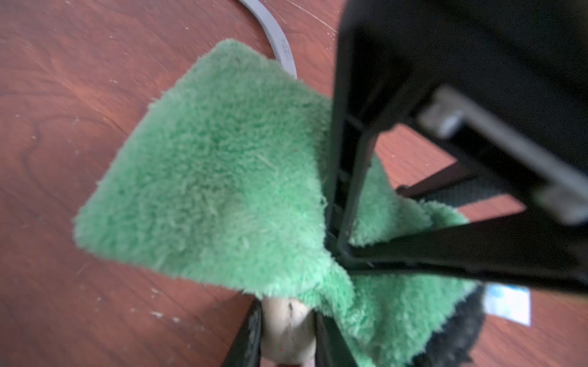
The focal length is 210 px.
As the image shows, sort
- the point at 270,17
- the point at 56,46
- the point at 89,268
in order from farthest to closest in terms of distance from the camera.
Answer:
the point at 270,17, the point at 56,46, the point at 89,268

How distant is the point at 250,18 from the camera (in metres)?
0.178

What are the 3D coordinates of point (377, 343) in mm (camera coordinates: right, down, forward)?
(30, 49, 69)

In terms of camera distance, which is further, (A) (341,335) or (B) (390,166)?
(B) (390,166)

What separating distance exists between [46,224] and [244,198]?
10.0 cm

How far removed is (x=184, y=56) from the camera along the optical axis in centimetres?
14.6

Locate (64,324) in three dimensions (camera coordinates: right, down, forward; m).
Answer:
(-0.090, 0.051, 0.082)

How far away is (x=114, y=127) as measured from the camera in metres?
0.116

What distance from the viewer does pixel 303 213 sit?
2.71 inches

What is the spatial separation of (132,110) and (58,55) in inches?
2.20

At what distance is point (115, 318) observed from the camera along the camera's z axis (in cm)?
8.6

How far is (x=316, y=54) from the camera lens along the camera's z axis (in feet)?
0.595

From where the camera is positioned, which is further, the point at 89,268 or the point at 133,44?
the point at 133,44

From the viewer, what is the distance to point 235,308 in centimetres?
9.7

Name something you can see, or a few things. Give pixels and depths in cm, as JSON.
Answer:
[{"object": "held sickle", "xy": [288, 317], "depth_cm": 8.0}, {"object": "rag", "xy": [216, 177], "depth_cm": 6.4}]

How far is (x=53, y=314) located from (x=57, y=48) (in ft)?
0.467

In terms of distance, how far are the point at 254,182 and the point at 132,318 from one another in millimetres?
80

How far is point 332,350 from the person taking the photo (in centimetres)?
6.6
